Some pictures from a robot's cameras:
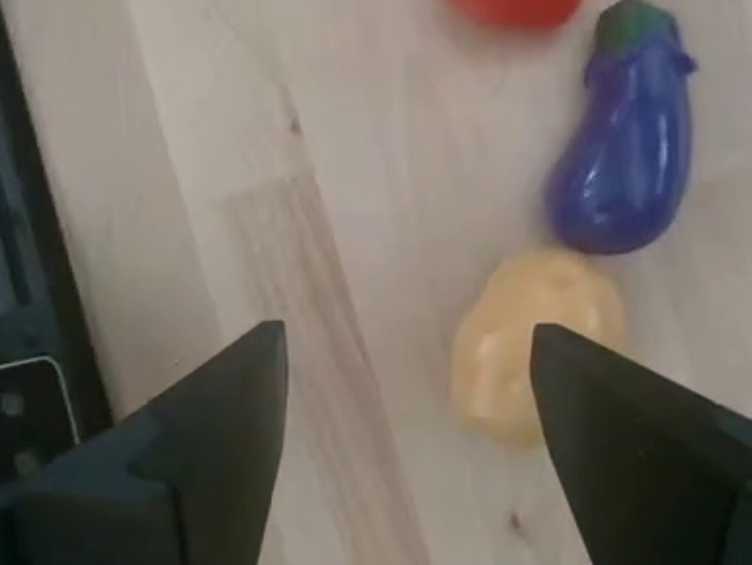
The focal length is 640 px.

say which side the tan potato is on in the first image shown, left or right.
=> Right
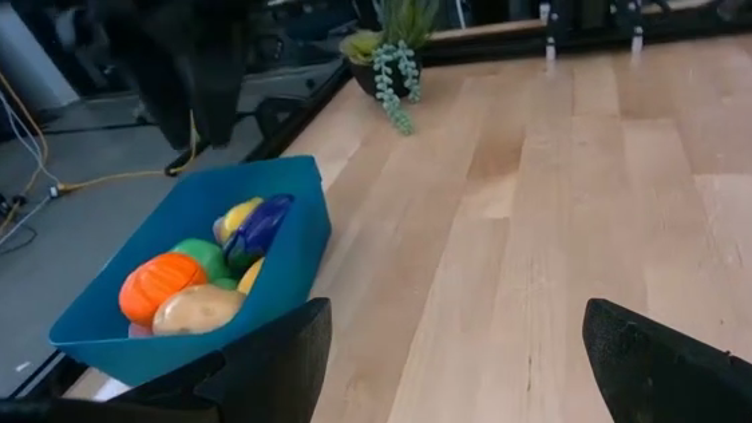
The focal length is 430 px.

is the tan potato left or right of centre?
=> Left
